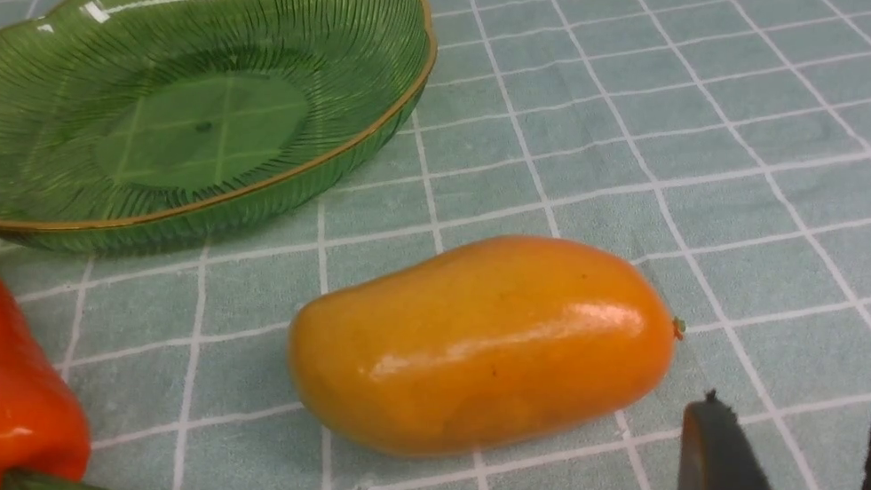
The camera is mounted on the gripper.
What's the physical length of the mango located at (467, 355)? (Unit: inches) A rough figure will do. 4 in
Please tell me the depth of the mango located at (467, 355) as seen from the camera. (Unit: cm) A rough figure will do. 23 cm
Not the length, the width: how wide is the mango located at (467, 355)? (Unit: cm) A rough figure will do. 6 cm
